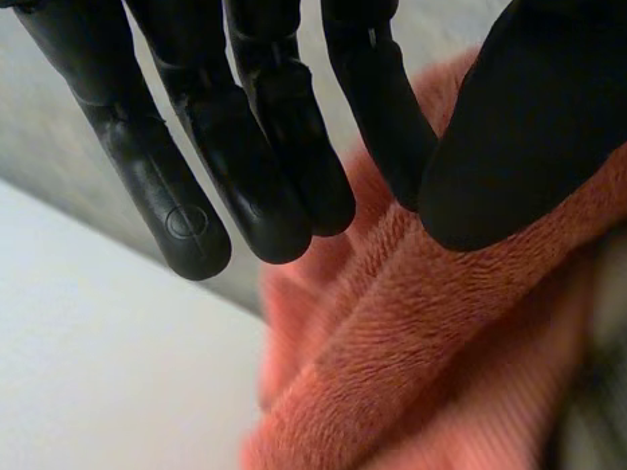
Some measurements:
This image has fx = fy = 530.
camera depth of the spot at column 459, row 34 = 453 millimetres
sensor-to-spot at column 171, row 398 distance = 439 millimetres
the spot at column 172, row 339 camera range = 459 millimetres
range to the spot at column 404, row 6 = 453 millimetres
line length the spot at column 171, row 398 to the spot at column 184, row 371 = 24 millimetres
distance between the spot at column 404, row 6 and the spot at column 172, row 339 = 348 millimetres
